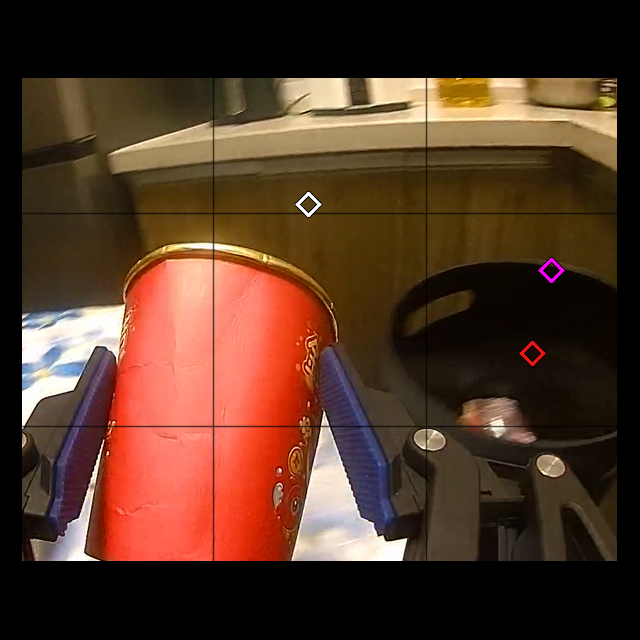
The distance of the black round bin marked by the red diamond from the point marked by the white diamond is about 57.5 cm.
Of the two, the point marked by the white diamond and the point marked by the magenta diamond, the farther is the point marked by the white diamond.
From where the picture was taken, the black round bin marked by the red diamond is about 38.3 cm away.
